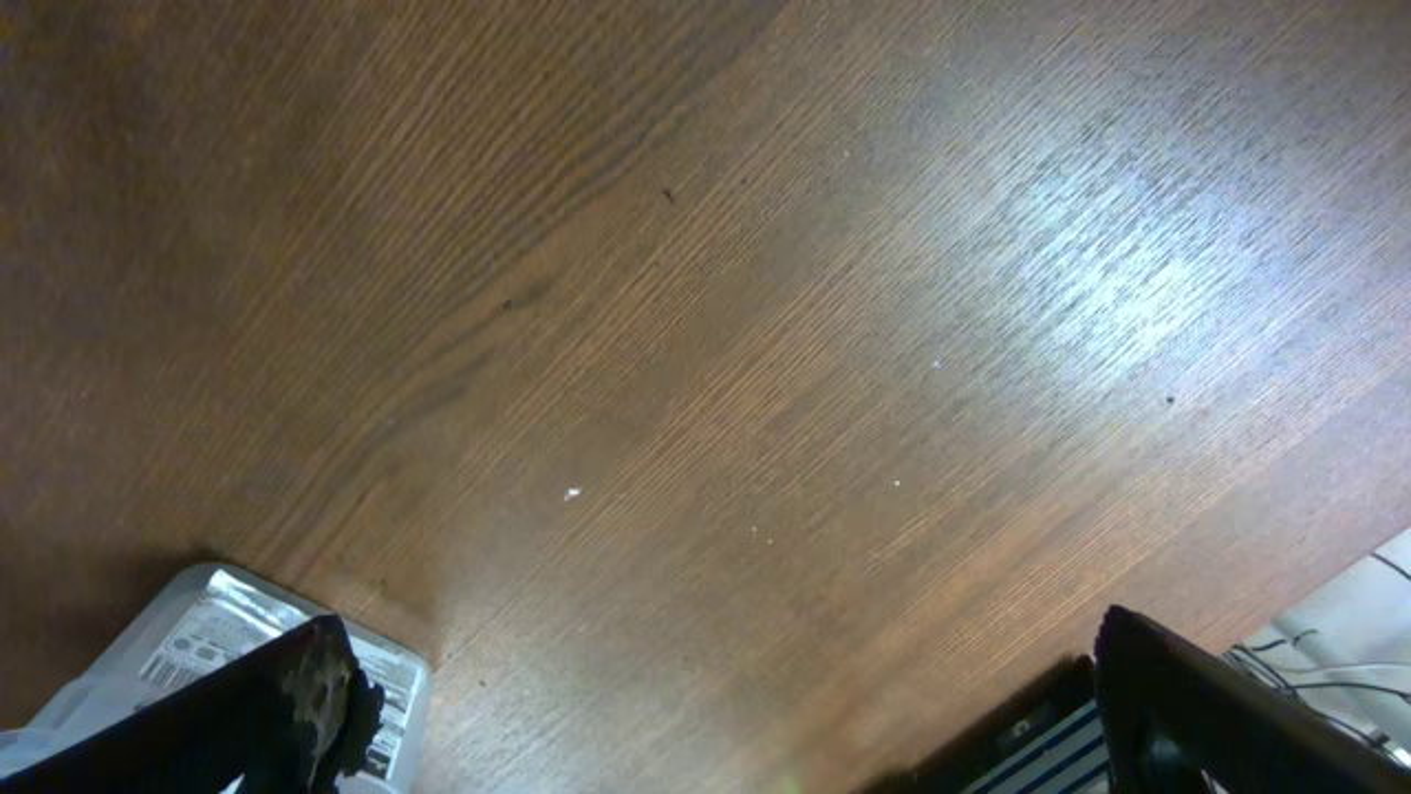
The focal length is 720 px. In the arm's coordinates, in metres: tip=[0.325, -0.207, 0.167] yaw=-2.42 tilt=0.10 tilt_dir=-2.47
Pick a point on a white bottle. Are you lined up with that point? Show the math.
White bottle: pixel (217, 614)
Where the gripper would land: (653, 283)
Offset right in the image ≈ -0.167 m
Offset up in the image ≈ -0.116 m
Image right, in the arm's axes = (cos(yaw), sin(yaw)) = (cos(-2.42), sin(-2.42)) = (-0.751, -0.661)
Image up, in the arm's axes = (-sin(yaw), cos(yaw)) = (0.661, -0.751)
Move = offset right * image right + offset up * image up = -0.167 * (-0.751, -0.661) + (-0.116) * (0.661, -0.751) = (0.049, 0.198) m
Target = tip + move = (0.325, -0.207) + (0.049, 0.198) = (0.374, -0.009) m
Length of the move = sqrt(0.049^2 + 0.198^2) = 0.204 m
Lined up (within 0.02 m)? 0.204 >= 0.02, so no
